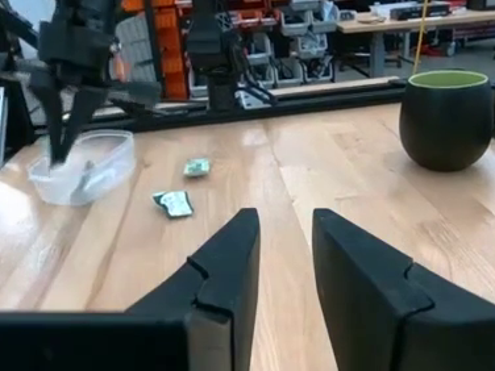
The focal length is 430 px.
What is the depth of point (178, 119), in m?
0.748
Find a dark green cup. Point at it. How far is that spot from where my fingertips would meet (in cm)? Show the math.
Where the fingertips would meet: at (282, 225), depth ≈ 10.9 cm
Dark green cup: at (454, 105), depth ≈ 46.0 cm
Ahead = object depth - fingertip depth = 46.0 - 10.9 = 35.1 cm
Right of the fingertips ≈ 22.0 cm
Down from the fingertips ≈ -6.9 cm
Distance = sqrt(ahead^2 + right^2 + down^2) = sqrt(35.1^2 + 22.0^2 + (-6.9)^2) = 42.0 cm
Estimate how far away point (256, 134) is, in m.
0.679
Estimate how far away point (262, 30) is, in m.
2.406
